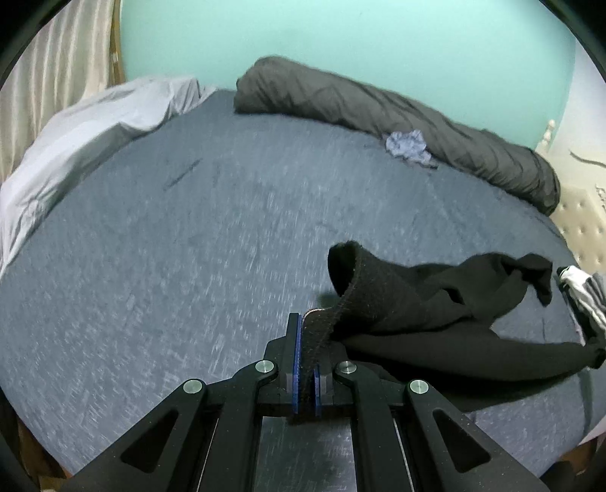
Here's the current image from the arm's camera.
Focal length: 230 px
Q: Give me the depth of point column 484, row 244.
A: 19.4 inches
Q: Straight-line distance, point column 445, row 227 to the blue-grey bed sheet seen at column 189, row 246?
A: 21.8 inches
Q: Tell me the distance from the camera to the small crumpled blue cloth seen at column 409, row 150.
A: 28.8 inches
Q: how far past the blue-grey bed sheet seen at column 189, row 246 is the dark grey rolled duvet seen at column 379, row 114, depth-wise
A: 16.5 inches
